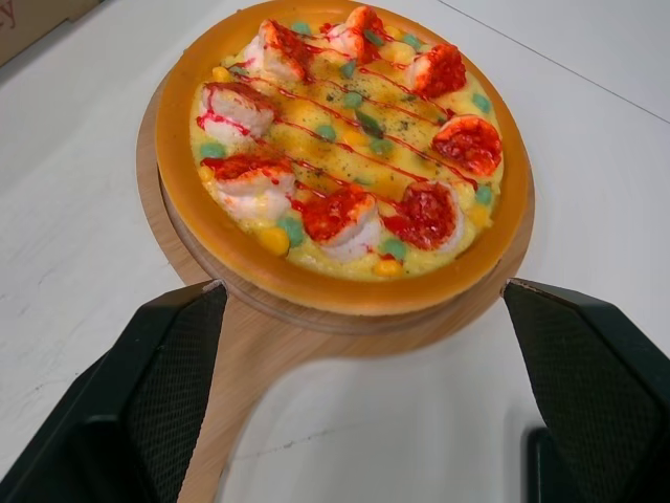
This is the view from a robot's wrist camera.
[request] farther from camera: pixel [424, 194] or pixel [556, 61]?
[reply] pixel [556, 61]
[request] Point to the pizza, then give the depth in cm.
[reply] [350, 143], 18 centimetres
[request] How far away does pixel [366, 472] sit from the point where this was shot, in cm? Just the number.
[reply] 15
